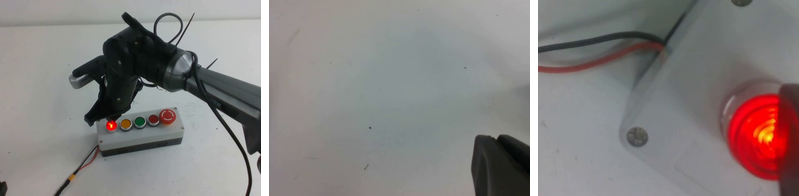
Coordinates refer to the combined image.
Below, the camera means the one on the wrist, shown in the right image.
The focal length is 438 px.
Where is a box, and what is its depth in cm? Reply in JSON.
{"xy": [698, 67], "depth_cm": 14.2}
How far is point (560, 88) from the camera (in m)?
0.22
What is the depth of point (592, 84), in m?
0.22
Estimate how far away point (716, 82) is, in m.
0.14
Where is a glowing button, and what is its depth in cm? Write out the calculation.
Position in the image: (753, 136)
Edges: (757, 95), (757, 176)
Size in the image = 176 - 95 = 81 px
True size ≈ 2.5 cm
Distance from the camera = focal length × true size / size in the image = 438 × 2.5 / 81 = 13.5 cm
